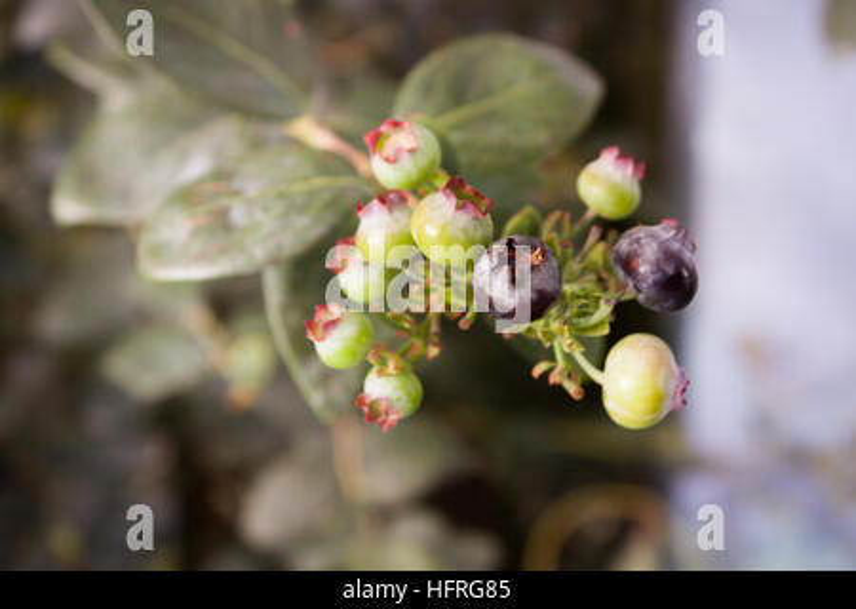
From the lens, the green leaf at x=248, y=214 is about 14 cm away.
The point at x=136, y=120 lies at a distance from the green leaf at x=248, y=214 of about 5 cm.
The camera is separated from the berry calyx crown at x=392, y=139 by 12 cm.
Looking through the camera, the cluster of berries is about 11 cm away.
From the viewpoint of this photo, the ripe dark blue blueberry at x=657, y=265 is 12 cm away.
